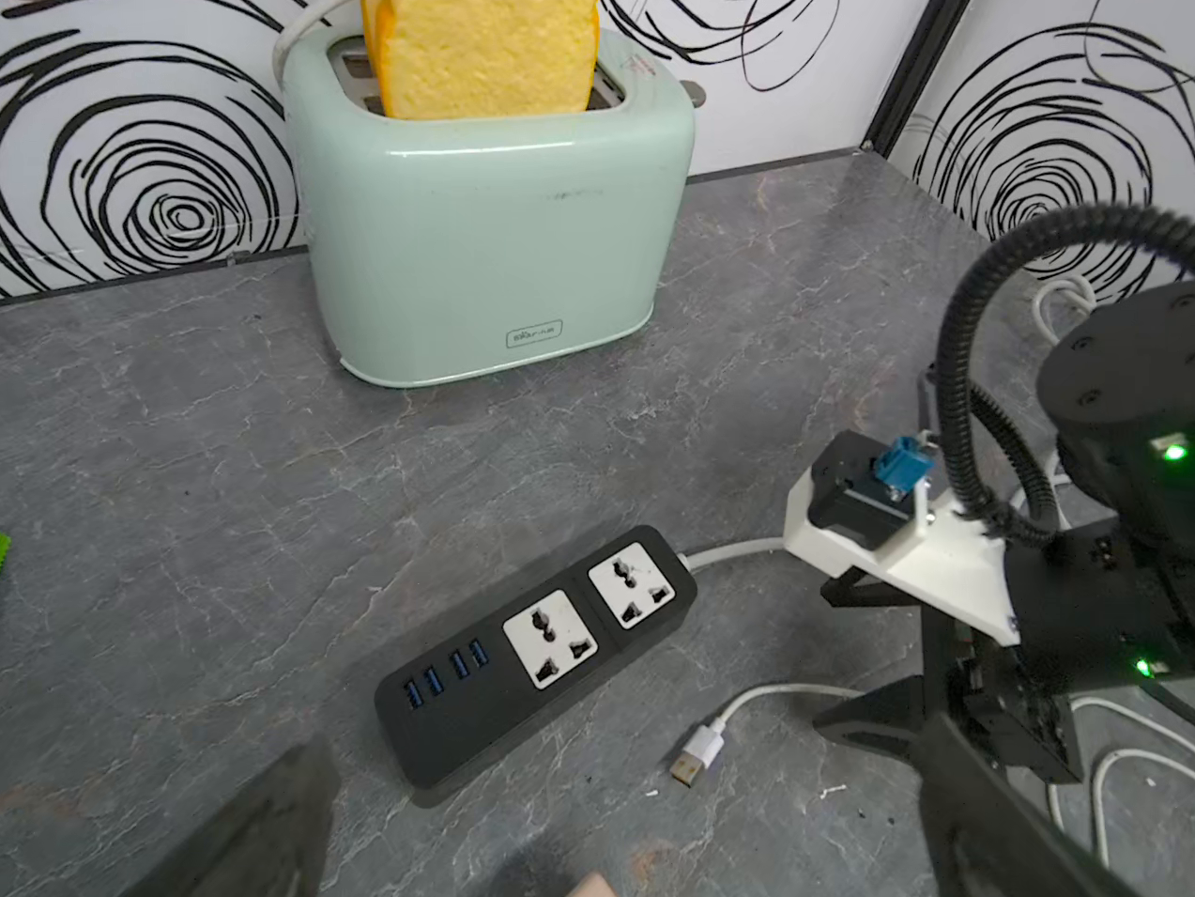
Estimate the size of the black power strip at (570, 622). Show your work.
Actual size ≈ 15.5 cm
Endpoints: (395, 753), (671, 548)
Size in pixels = √((671 − 395)² + (753 − 548)²) = 344 px
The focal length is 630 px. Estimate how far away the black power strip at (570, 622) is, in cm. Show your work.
Depth = focal length × actual size ÷ size in pixels = 630 × 15.5 ÷ 344 = 28.4 cm
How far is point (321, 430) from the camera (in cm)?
37.6
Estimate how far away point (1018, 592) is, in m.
0.25
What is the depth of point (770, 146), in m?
0.72
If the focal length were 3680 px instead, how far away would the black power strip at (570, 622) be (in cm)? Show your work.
Depth = focal length × actual size ÷ size in pixels = 3680 × 15.5 ÷ 344 = 165.8 cm
